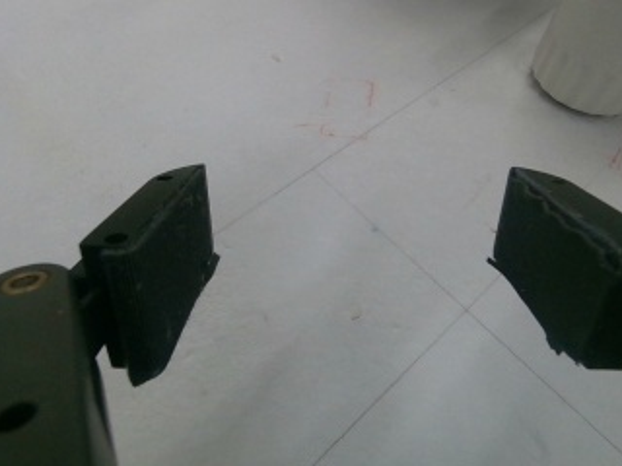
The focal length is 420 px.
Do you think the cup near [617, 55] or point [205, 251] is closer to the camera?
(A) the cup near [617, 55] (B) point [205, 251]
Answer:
(B)
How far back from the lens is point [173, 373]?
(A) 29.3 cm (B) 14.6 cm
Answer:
(B)
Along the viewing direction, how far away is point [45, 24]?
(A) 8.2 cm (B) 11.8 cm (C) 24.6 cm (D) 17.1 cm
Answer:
(C)
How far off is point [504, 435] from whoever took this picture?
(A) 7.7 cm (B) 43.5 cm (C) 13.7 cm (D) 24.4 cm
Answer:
(C)
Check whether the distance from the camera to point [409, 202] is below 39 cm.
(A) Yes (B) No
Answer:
(A)
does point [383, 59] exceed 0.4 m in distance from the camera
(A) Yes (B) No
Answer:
(B)
